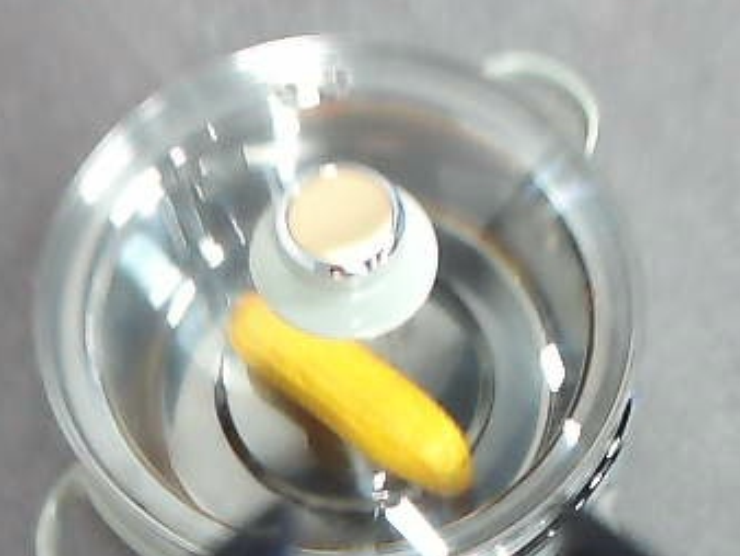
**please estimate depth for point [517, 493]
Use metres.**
0.368 m

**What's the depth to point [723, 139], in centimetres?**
59.9 cm

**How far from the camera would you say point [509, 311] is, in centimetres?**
48.7 cm

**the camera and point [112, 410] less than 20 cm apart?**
no

